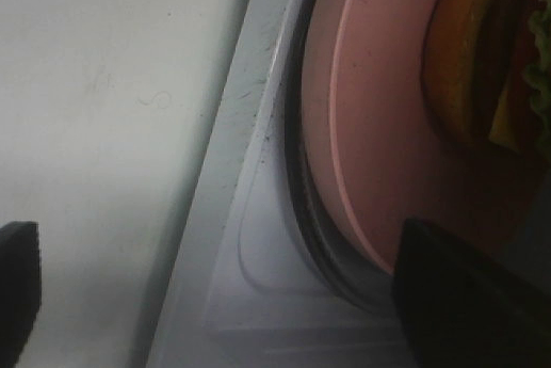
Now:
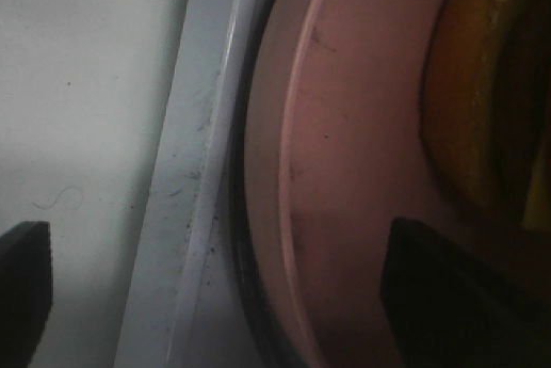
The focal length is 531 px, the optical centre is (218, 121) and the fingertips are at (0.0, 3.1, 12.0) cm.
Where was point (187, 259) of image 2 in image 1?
[252, 138]
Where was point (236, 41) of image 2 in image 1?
out of view
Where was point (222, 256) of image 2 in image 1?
[273, 144]
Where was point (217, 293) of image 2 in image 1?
[268, 170]
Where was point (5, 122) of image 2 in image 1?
[126, 36]
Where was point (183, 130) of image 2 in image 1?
[253, 51]
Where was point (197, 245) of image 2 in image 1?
[260, 130]
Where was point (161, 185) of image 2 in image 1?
[232, 91]
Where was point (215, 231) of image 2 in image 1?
[271, 126]
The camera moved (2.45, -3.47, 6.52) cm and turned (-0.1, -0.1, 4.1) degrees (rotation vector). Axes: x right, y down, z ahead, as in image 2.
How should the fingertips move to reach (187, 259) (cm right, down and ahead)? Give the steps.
Same point in image 1: (252, 138)
Lens distortion: small
Corrected for the turn = (252, 138) rotated by (0.1, 0.1, -4.1) degrees = (254, 135)
Parallax in y = 135 - 259 = -124 px
Pixels from centre = 135 - 121 = 14 px
Depth = (focal length * move down - pixels from centre * move ahead) / parallax = (531 * (-3.47) - 14 * 6.52) / (-124) = (-1842.57 - 91.28) / (-124) = -1933.85 / (-124) = 15.6 cm
Right of the camera = (x - centre x) * depth / focal length = (187 - 218) * 15.6 / 531 = -0.9 cm
Down from the camera = (y - centre y) * depth / focal length = (259 - 121) * 15.6 / 531 = 4.1 cm
From the fingertips = (right, down, depth) - fingertips = (-0.9, 4.1, 15.6) - (0.0, 3.1, 12.0) = (-0.9, 1.0, 3.6) cm
Between the fingers? no
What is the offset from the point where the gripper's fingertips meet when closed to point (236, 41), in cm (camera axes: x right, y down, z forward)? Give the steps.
Same point in image 1: out of view, so can't triangulate
Estimated depth ~ 15.4 cm
Right of the camera = (x - centre x) * depth / focal length = (236 - 218) * 15.4 / 531 = 0.5 cm
Down from the camera = (y - centre y) * depth / focal length = (41 - 121) * 15.4 / 531 = -2.3 cm
From the fingertips = (right, down, depth) - fingertips = (0.5, -2.3, 15.4) - (0.0, 3.1, 12.0) = (0.5, -5.4, 3.4) cm
Between the fingers? no
